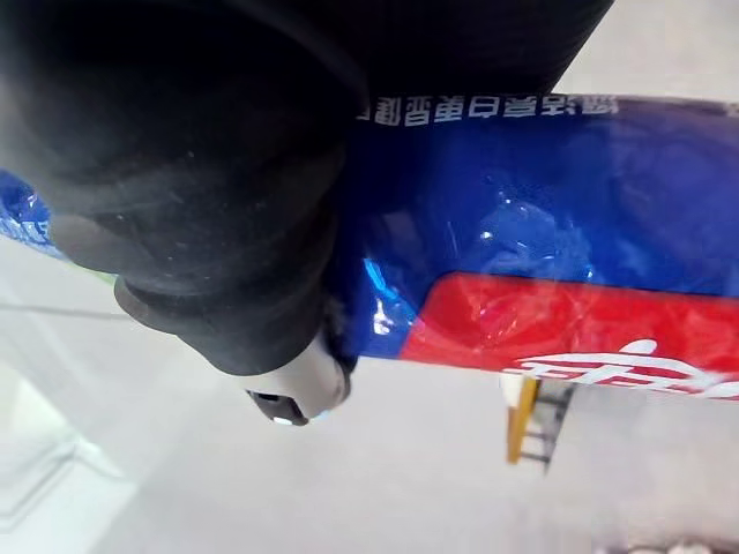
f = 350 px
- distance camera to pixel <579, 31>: 74 mm
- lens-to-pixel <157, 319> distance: 69 mm
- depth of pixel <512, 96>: 78 mm
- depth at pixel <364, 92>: 62 mm
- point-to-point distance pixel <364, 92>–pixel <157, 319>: 58 mm
